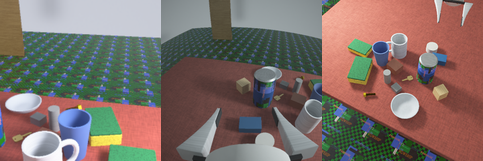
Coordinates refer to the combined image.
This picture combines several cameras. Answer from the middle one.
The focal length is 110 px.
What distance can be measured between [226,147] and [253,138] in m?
0.254

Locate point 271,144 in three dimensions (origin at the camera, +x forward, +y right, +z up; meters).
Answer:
(0.249, 0.074, -0.161)

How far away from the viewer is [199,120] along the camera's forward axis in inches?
13.41

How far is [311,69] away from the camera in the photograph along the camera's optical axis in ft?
6.485

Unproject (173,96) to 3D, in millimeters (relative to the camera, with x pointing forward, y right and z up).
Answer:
(426, -291, -67)

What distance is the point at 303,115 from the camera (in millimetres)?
261

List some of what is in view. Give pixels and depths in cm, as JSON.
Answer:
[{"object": "key", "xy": [277, 97], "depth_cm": 40.3}, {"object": "cylinder", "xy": [264, 139], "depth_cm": 26.1}, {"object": "can", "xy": [264, 87], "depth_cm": 31.0}, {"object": "block", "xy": [250, 125], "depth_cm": 29.7}, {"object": "mug", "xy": [307, 120], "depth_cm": 25.0}]

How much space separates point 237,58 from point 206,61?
1745 millimetres

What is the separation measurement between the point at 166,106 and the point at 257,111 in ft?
1.158

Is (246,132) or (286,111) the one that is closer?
(246,132)

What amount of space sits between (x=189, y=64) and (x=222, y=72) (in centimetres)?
23.7

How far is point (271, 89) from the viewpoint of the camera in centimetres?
31.7

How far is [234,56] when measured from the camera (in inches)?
95.95

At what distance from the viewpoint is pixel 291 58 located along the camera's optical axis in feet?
7.579

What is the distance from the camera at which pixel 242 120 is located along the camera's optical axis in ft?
1.020

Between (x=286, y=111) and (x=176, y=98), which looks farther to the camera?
(x=176, y=98)

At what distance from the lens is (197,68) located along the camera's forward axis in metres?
0.585

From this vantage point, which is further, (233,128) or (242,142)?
(233,128)
